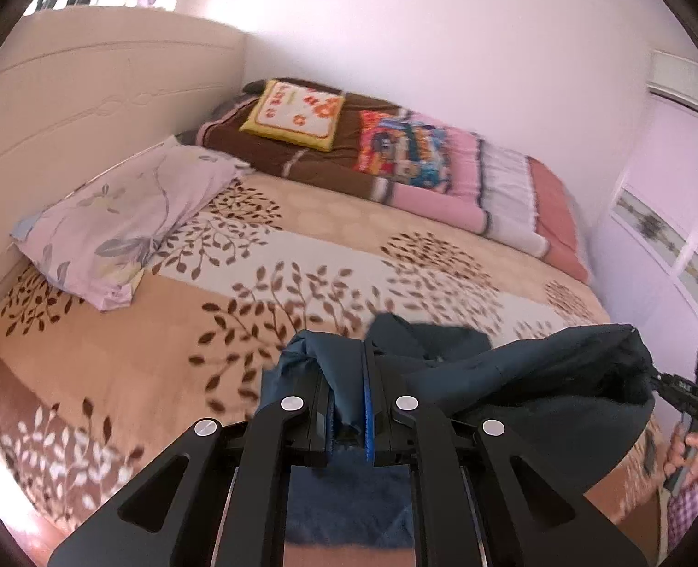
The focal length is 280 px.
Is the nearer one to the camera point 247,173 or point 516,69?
point 247,173

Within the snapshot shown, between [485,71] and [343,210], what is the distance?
116.8 centimetres

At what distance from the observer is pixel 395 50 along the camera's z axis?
39.80 inches

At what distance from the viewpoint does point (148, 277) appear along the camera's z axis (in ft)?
1.375

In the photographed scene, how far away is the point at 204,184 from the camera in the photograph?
63.6 centimetres

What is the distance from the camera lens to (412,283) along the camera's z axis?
62.2 centimetres

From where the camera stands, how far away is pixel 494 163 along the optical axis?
1110 mm

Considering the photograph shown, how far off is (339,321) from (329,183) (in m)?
0.553

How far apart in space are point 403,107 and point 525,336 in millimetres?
1172

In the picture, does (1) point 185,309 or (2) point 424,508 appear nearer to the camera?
(2) point 424,508

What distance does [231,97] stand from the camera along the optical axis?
1047 mm

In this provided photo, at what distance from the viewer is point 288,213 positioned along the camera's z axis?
0.702m

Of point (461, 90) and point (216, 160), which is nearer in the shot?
point (216, 160)

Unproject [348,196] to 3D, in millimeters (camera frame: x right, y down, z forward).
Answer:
(-3, -280, 877)

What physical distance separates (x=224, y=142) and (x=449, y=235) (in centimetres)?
81.8

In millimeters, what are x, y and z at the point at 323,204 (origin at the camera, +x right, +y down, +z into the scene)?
(-73, -227, 787)

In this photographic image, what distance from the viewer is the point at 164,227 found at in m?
0.489

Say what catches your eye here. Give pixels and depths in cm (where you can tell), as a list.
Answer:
- dark blue padded jacket [513,378]
- lilac pillow [121,216]: 42.0 cm
- white headboard [99,107]
- yellow cushion [297,110]: 90.1 cm
- bed [306,244]: 62.3 cm
- folded striped quilt [465,168]: 104.4 cm
